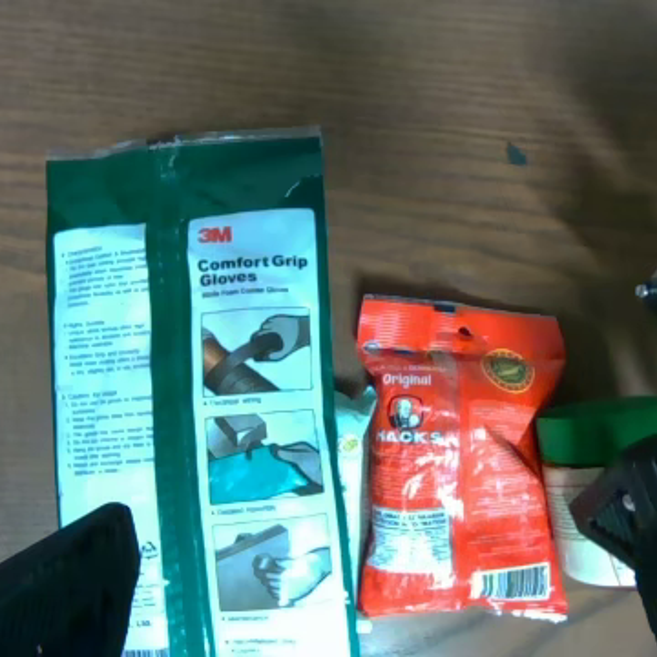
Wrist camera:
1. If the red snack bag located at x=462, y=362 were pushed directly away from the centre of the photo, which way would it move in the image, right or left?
right
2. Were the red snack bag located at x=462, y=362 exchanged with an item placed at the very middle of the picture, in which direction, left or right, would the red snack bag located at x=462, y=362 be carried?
left
